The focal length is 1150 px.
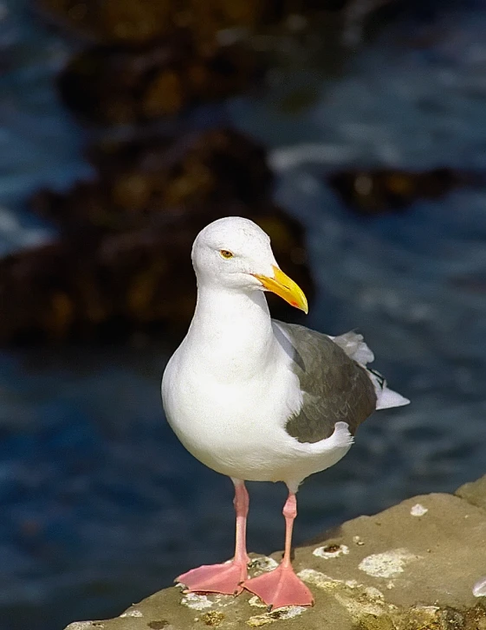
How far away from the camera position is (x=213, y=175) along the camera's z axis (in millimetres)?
13914

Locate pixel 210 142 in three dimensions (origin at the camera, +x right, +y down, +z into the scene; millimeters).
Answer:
(-407, -2139, 14250)

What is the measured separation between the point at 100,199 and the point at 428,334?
168 inches

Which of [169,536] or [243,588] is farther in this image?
[169,536]

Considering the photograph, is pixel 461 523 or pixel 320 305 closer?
pixel 461 523

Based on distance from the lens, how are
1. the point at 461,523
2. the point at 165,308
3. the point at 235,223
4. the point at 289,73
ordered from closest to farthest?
the point at 235,223, the point at 461,523, the point at 165,308, the point at 289,73

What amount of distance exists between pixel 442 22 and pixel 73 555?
12768mm

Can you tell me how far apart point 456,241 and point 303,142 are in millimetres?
3123

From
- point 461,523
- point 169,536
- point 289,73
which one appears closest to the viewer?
point 461,523

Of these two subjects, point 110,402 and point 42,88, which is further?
point 42,88

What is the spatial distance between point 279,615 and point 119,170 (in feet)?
31.7

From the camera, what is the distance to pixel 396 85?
17422mm

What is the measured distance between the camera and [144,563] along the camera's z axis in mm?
8992

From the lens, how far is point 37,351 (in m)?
11.5

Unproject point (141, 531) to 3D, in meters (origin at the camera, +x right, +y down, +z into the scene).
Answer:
(-0.82, 1.76, 9.31)

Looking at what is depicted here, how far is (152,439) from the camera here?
10.4m

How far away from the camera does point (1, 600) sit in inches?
339

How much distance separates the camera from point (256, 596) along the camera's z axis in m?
5.47

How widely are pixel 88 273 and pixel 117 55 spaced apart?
19.2ft

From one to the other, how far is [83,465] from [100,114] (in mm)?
7327

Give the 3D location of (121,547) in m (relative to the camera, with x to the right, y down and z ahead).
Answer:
(-0.97, 1.85, 9.17)

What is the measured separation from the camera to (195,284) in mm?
11531

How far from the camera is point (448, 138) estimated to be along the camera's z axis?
1573 centimetres
